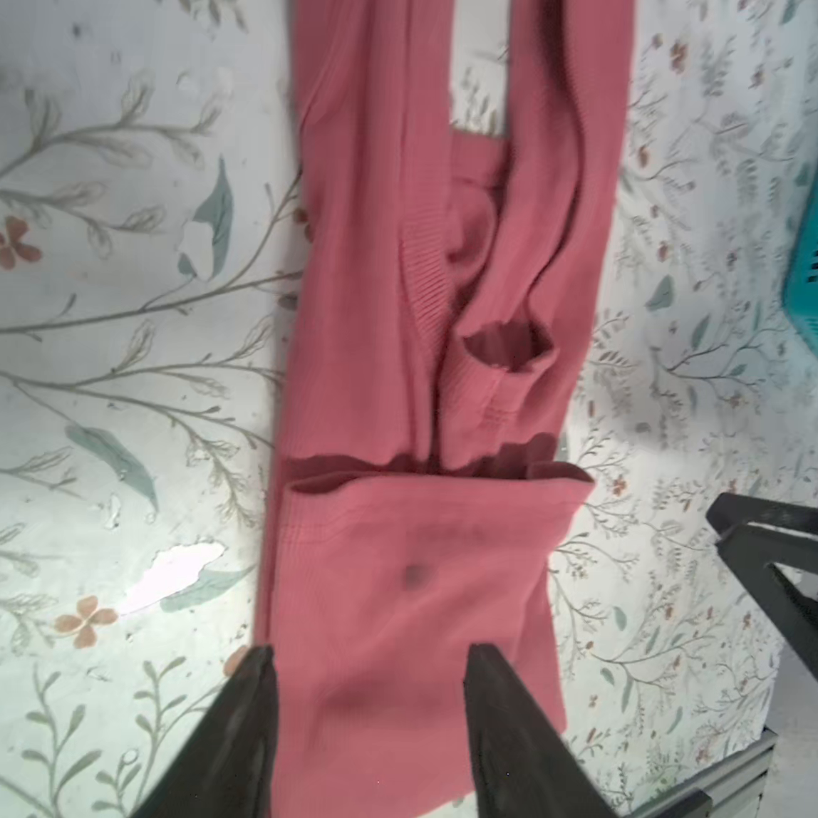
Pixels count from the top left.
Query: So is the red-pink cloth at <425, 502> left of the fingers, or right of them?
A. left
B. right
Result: B
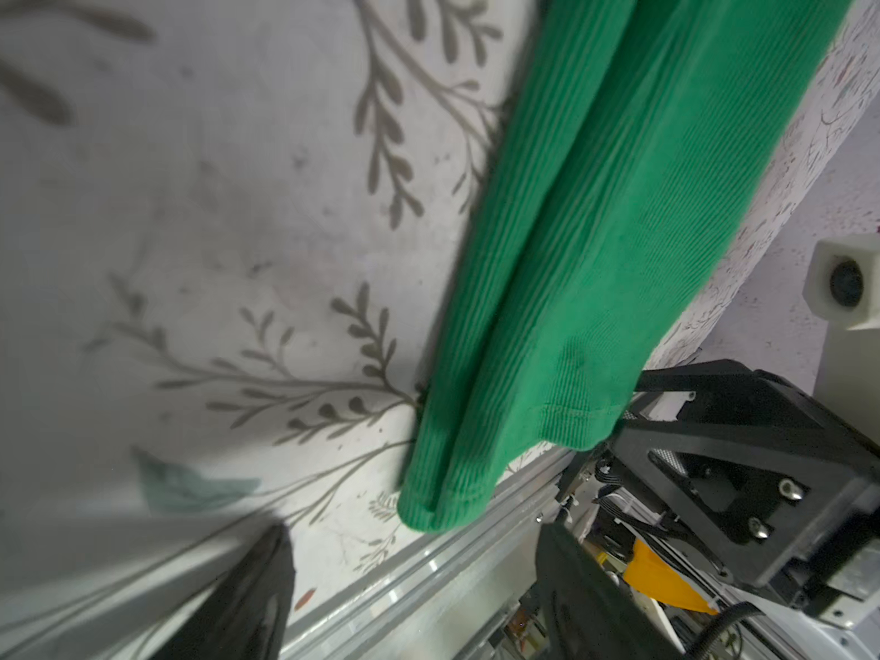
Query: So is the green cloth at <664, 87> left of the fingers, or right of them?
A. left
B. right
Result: B
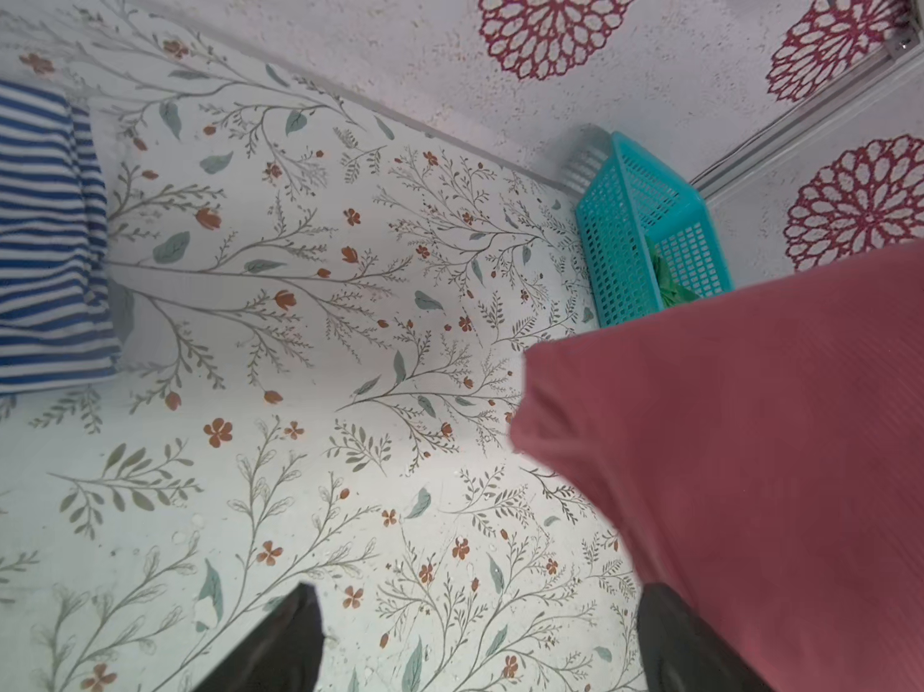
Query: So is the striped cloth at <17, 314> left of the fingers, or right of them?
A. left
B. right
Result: A
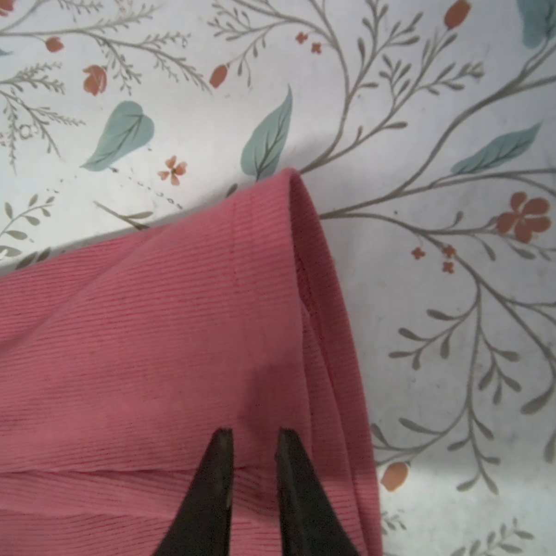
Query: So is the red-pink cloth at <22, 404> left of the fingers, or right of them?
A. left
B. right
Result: A
